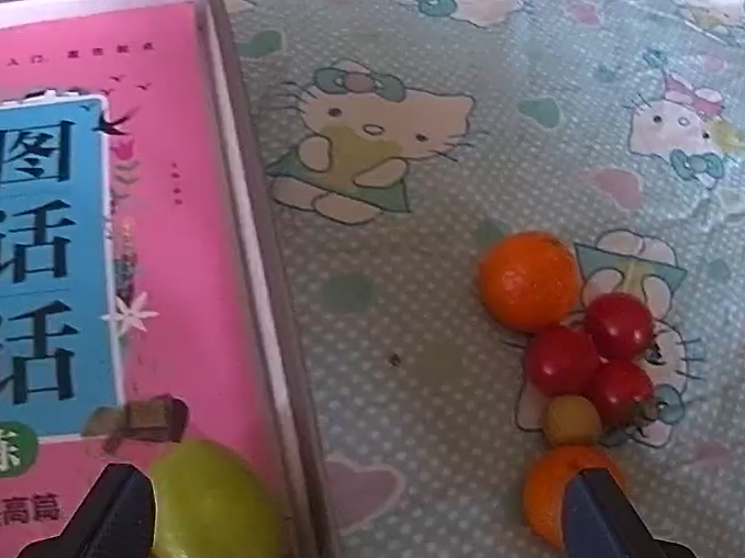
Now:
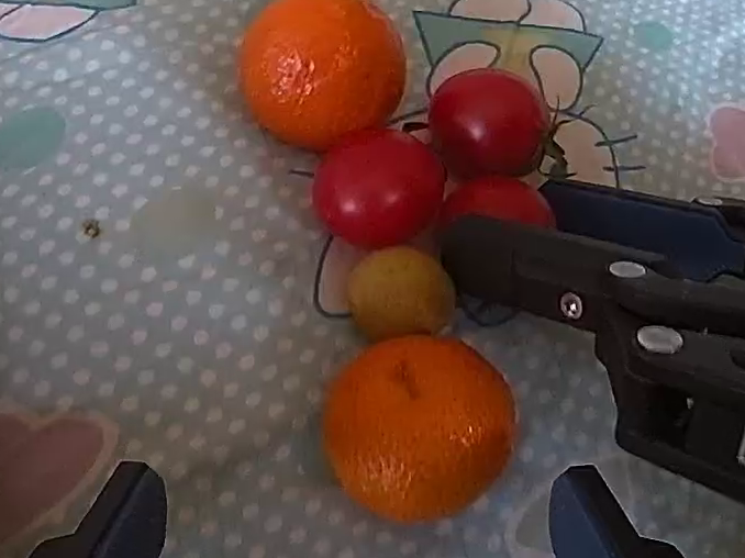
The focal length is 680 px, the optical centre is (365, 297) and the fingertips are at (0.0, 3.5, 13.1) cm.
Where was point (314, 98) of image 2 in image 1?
[531, 305]
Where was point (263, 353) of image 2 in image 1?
[486, 446]
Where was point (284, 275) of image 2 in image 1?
[499, 402]
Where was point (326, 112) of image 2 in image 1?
[536, 313]
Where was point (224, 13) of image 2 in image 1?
[463, 229]
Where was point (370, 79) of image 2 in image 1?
[562, 298]
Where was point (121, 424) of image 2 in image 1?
[407, 477]
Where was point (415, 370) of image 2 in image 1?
[580, 462]
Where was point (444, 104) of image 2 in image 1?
[595, 313]
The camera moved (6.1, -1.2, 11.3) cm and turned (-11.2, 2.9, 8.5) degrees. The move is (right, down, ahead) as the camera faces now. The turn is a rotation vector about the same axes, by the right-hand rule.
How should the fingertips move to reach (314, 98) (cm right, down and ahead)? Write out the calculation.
Same point in image 1: (531, 305)
Lens distortion: small
Without the rotation = (531, 305) rotated by (11.2, -2.9, -8.5) degrees = (487, 149)
Parallax in x = 487 - 314 = 173 px
Pixels from centre = 487 - 365 = 122 px
Depth = (focal length · move right - pixels from centre · move ahead) / parallax = (680 · 6.1 - 122 · 11.3) / 173 = (4148 - 1378.6) / 173 = 2769.4 / 173 = 16.0 cm
Right of the camera ≈ -1.2 cm
Down from the camera ≈ -4.9 cm
From the fingertips = (right, down, depth) - fingertips = (-1.2, -4.9, 16.0) - (0.0, 3.5, 13.1) = (-1.2, -8.4, 2.9) cm
Between the fingers? no
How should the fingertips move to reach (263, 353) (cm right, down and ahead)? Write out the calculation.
Same point in image 1: (486, 446)
Lens distortion: small
Without the rotation = (486, 446) rotated by (11.2, -2.9, -8.5) degrees = (459, 294)
Parallax in x = 459 - 263 = 196 px
Pixels from centre = 459 - 365 = 94 px
Depth = (focal length · move right - pixels from centre · move ahead) / parallax = (680 · 6.1 - 94 · 11.3) / 196 = (4148 - 1062.2) / 196 = 3085.8 / 196 = 15.7 cm
Right of the camera = (x - centre x) · depth / focal length = (263 - 365) · 15.7 / 680 = -2.4 cm
Down from the camera = (y - centre y) · depth / focal length = (353 - 297) · 15.7 / 680 = 1.3 cm
From the fingertips = (right, down, depth) - fingertips = (-2.4, 1.3, 15.7) - (0.0, 3.5, 13.1) = (-2.4, -2.2, 2.6) cm
Between the fingers? no
